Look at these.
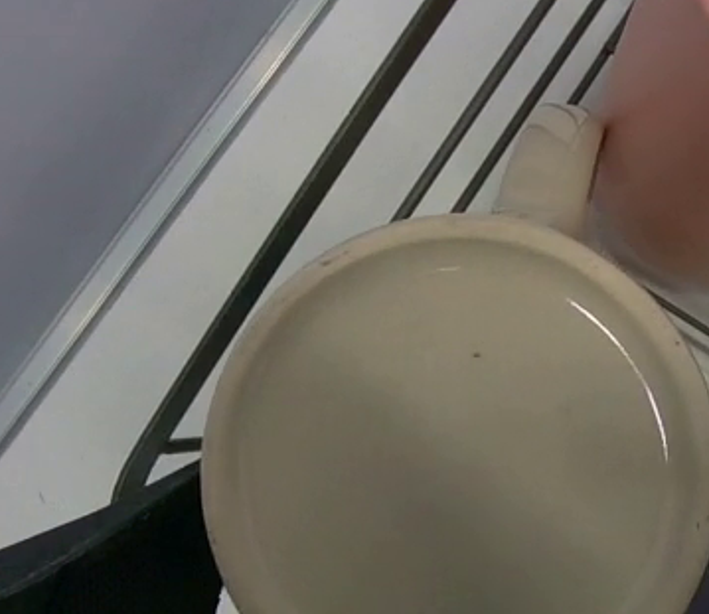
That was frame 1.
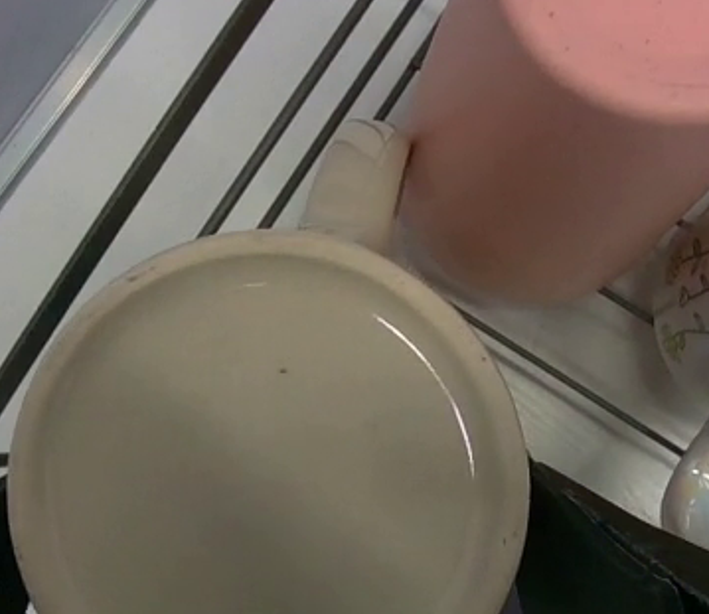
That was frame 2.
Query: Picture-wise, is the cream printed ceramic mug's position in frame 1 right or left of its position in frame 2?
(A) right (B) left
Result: A
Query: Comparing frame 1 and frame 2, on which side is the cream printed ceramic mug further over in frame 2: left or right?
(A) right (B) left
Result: B
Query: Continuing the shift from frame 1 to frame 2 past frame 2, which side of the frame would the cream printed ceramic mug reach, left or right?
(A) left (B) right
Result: A
